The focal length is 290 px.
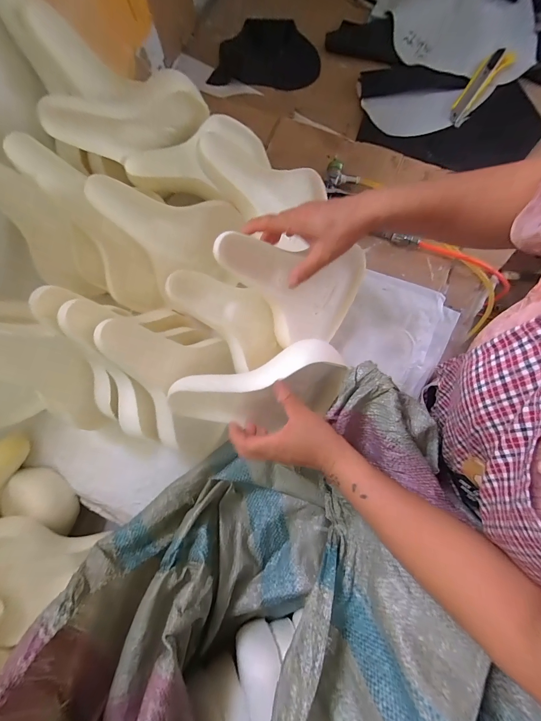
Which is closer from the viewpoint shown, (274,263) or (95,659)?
(274,263)

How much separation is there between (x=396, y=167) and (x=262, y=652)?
895 mm

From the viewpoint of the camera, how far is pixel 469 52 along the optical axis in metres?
0.632

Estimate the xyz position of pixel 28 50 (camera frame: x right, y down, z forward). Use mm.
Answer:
(-336, -430, 407)

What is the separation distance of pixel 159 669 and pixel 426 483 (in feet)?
1.310

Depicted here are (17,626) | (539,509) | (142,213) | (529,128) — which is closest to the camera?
(539,509)

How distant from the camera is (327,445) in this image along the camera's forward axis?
1.123ft

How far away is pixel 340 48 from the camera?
0.639 meters

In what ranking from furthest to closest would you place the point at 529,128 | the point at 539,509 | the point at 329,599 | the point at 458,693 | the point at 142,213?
the point at 529,128, the point at 142,213, the point at 329,599, the point at 458,693, the point at 539,509

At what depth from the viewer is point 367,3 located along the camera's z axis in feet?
2.130

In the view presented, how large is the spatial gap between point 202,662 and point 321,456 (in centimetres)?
44.9

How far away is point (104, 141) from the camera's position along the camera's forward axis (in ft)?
1.495

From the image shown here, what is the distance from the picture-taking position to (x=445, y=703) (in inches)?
10.77

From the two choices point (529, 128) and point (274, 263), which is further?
point (529, 128)

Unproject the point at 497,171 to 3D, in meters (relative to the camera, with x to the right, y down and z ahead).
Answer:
(0.249, -0.208, 0.323)

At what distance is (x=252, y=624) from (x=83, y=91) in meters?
0.890

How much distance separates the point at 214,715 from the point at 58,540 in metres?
0.359

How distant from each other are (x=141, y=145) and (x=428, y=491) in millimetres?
677

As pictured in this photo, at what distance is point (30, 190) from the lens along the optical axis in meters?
0.459

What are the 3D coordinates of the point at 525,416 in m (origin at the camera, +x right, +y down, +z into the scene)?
(0.196, 0.043, 0.226)

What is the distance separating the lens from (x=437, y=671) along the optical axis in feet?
0.949

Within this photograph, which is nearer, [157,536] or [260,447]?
[260,447]

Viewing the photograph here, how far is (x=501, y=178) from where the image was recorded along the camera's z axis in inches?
12.65
